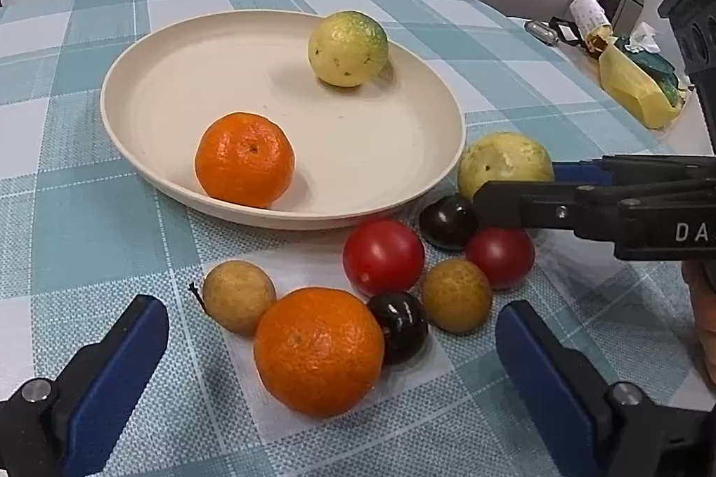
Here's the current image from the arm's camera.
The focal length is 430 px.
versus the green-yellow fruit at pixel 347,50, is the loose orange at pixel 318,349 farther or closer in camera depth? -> closer
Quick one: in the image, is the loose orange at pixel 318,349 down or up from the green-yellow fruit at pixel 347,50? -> down
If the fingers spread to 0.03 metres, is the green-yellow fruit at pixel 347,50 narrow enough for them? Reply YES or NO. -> NO
